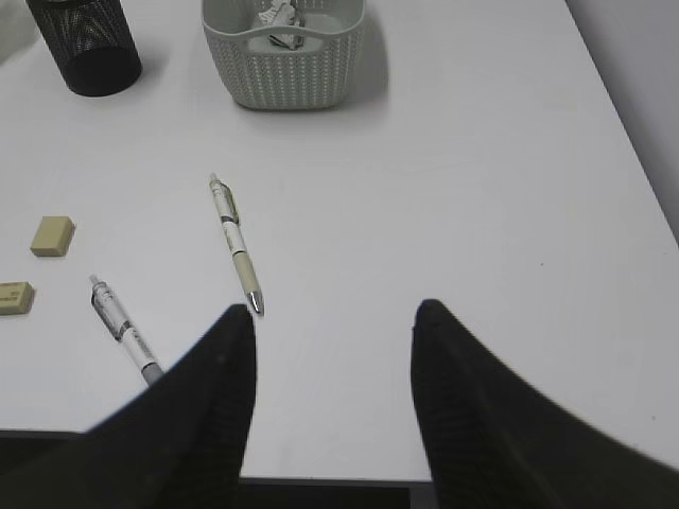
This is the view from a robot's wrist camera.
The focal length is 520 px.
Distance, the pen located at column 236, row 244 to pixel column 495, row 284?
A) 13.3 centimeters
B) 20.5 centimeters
B)
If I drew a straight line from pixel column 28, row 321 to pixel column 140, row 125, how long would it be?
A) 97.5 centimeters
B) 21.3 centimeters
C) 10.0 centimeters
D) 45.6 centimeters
B)
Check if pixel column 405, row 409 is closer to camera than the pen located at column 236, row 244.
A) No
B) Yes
B)
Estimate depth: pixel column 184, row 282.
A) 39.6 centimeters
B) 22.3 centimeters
A)
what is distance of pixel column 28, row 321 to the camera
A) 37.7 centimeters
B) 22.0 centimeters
A)
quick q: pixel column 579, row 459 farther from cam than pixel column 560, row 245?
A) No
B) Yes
A)
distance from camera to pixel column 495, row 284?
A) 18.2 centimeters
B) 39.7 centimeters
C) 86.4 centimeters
B)
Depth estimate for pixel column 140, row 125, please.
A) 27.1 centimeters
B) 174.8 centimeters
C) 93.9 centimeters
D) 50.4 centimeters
D)
